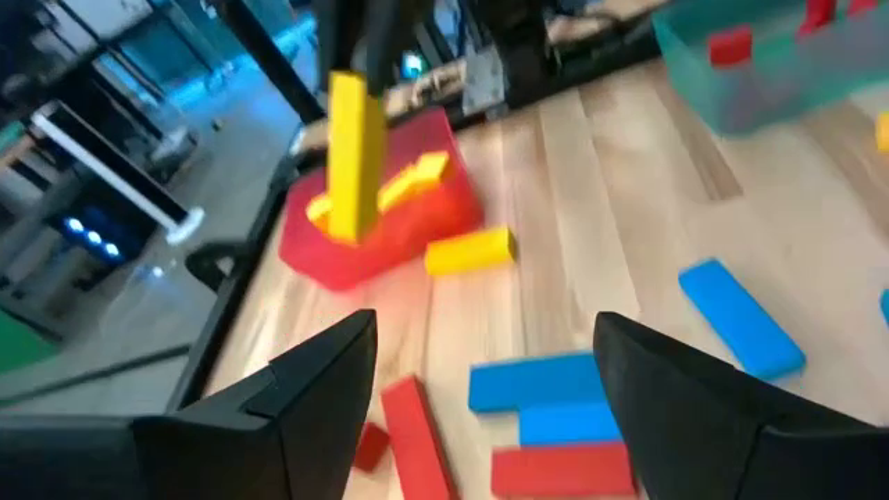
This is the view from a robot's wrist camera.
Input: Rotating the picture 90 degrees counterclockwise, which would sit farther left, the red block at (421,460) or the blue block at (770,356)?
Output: the blue block
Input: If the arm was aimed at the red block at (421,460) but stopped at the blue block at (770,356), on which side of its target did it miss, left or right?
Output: right
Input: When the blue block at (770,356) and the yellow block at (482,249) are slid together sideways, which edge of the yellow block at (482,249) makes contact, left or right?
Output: right
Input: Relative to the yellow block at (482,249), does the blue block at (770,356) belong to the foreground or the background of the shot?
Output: the foreground
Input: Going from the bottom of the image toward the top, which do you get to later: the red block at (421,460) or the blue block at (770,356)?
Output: the blue block
